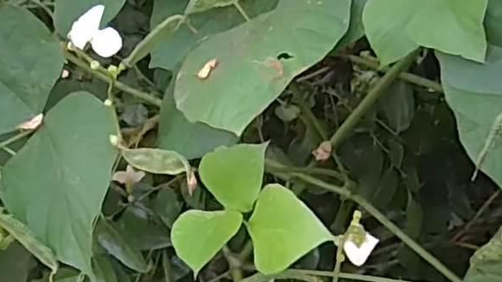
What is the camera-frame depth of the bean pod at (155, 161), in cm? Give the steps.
Edge pixels: (123, 158), (189, 164)
Physical size parallel to the image plane ≈ 3.2 cm
Size in the image = sqrt((189 - 123)^2 + (164 - 158)^2) = 66 px
Focal length ≈ 570 px
Depth = focal length * physical size / size in the image = 570 * 3.2 / 66 = 27.6 cm
